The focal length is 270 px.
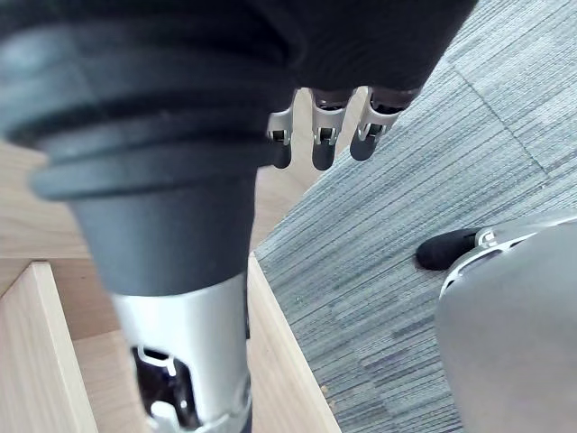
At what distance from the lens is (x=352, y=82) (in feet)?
0.248

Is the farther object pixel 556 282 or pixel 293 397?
pixel 293 397

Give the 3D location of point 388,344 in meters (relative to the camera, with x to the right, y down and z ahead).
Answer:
(0.226, 0.246, 0.575)

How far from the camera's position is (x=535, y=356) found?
13.3 cm

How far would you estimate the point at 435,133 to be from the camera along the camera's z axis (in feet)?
1.857

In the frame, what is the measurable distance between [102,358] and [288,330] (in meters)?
0.413

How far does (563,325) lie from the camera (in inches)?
5.02

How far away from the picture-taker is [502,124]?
1.693 ft

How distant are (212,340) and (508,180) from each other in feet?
2.092

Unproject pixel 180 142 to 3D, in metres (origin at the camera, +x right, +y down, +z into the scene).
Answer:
(-0.017, -0.014, 0.045)

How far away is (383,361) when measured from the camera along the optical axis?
0.576 metres

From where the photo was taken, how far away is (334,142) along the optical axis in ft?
0.563

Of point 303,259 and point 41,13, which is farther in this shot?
point 303,259

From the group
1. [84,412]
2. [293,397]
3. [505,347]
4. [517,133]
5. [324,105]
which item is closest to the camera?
[324,105]

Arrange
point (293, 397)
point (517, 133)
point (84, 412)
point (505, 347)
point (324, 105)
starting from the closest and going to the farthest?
point (324, 105), point (505, 347), point (84, 412), point (517, 133), point (293, 397)

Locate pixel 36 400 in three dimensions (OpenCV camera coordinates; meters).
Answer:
(-0.273, 0.194, 0.299)

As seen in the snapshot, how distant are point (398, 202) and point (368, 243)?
0.109 meters

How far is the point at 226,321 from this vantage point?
0.193ft

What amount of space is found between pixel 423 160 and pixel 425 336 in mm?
359

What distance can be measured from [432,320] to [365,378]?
190 millimetres

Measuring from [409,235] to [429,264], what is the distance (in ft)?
0.225

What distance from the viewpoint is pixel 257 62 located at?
0.160 feet

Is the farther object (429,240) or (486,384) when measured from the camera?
(429,240)
